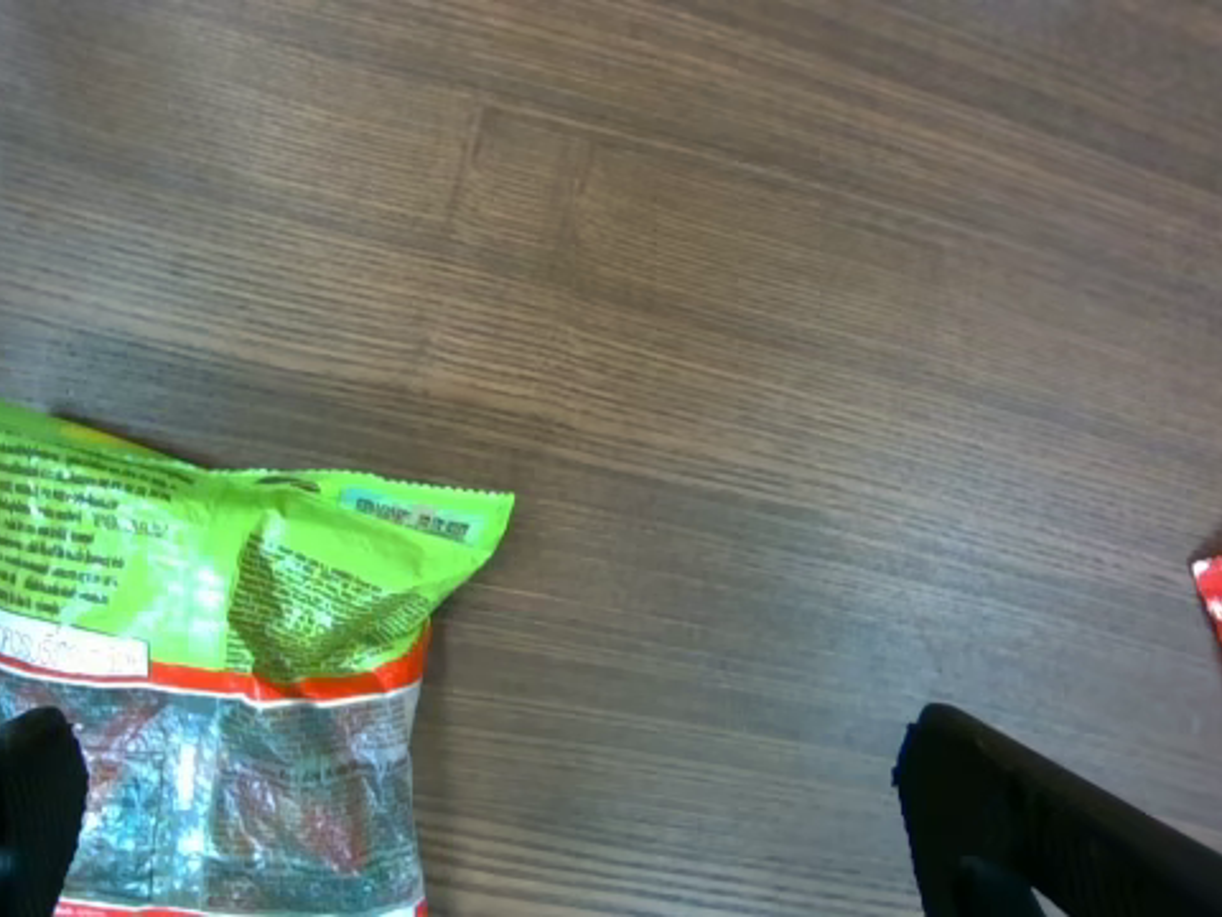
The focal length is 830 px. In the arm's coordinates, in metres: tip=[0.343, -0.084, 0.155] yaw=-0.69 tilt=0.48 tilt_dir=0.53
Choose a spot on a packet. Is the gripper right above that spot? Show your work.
Packet: pixel (207, 607)
Spot straight below the gripper: (406, 576)
Offset right in the image ≈ -0.051 m
Offset up in the image ≈ -0.006 m
Image right, in the arm's axes = (cos(yaw), sin(yaw)) = (cos(-0.69), sin(-0.69)) = (0.771, -0.637)
Image up, in the arm's axes = (-sin(yaw), cos(yaw)) = (0.637, 0.771)
Move = offset right × image right + offset up × image up = -0.051 × (0.771, -0.637) + (-0.006) × (0.637, 0.771) = (-0.043, 0.028) m
Goal = tip + move = (0.343, -0.084) + (-0.043, 0.028) = (0.300, -0.056) m
Length of the move = √((-0.043)² + 0.028²) = 0.051 m
Lined up (within 0.02 m)? 0.051 ≥ 0.02, so no
